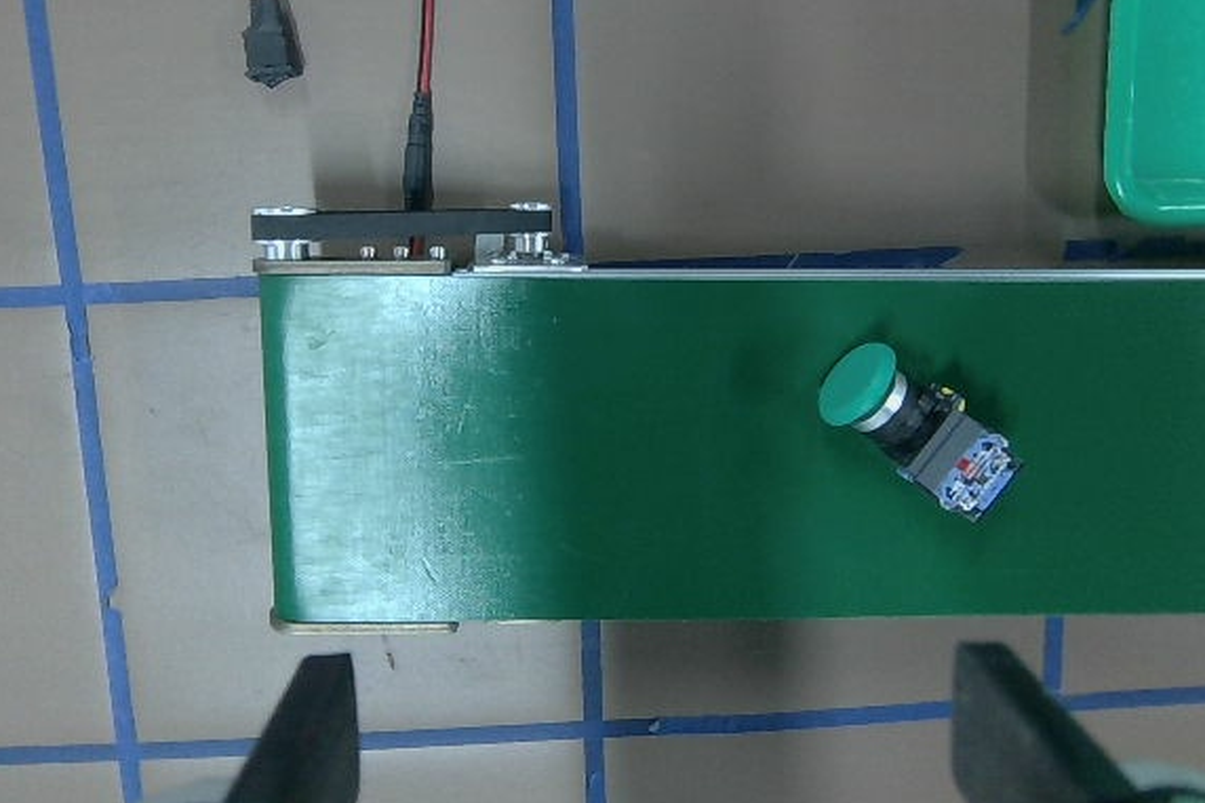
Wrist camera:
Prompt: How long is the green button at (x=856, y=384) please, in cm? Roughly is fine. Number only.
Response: 4

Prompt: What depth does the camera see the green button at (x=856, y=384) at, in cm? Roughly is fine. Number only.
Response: 40

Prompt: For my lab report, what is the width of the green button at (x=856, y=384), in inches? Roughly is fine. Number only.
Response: 1

